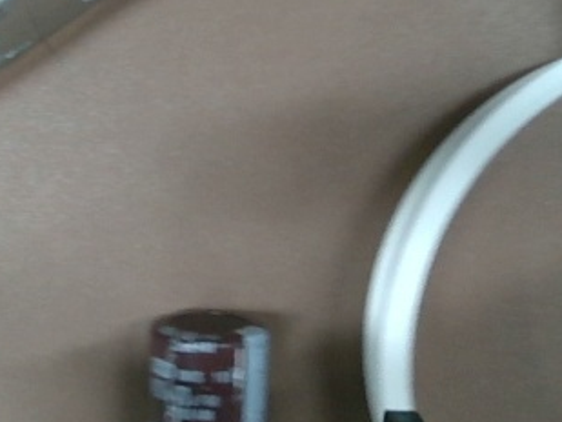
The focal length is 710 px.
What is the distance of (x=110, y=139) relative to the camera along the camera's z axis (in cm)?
18.9

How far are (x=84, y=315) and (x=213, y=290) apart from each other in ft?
0.121

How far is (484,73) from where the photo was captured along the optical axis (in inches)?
7.46

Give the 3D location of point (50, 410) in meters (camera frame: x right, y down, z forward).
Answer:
(-0.065, 0.056, 0.195)

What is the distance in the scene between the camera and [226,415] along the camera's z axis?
16.9cm

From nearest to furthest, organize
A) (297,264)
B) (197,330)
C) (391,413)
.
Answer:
(391,413) → (197,330) → (297,264)

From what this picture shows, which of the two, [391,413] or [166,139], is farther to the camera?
[166,139]

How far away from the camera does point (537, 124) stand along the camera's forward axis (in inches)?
7.50

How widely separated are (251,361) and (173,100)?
0.072 metres

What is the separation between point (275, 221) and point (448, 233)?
0.046 metres

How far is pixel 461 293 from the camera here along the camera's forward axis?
19.4 cm

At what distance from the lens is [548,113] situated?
0.625 feet

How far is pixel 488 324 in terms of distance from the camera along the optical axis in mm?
195

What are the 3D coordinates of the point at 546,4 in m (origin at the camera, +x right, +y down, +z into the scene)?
(0.069, -0.054, 0.188)

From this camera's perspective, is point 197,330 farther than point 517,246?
No

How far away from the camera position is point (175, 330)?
170mm

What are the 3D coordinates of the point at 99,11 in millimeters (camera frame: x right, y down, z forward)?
(-50, -54, 186)

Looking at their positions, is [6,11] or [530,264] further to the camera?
[530,264]

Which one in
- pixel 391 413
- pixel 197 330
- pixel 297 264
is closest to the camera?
pixel 391 413

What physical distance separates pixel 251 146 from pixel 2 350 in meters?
0.090

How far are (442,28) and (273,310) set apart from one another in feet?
0.288

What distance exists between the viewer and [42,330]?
193mm

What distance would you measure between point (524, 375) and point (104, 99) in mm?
135
